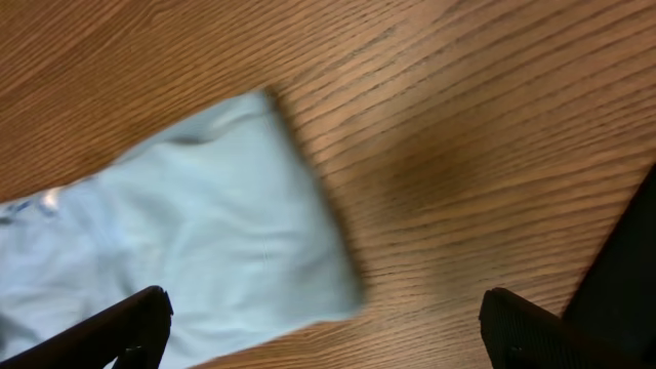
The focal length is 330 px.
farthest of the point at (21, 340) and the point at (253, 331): the point at (21, 340)
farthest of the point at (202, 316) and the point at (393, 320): the point at (202, 316)
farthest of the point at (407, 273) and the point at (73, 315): the point at (73, 315)
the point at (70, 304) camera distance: 33.0 centimeters
